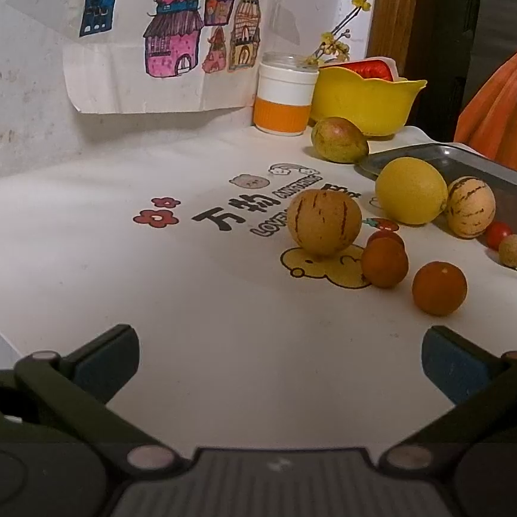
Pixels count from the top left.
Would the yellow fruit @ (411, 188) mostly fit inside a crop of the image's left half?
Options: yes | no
no
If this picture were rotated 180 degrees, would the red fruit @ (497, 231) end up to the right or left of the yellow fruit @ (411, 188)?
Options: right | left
left
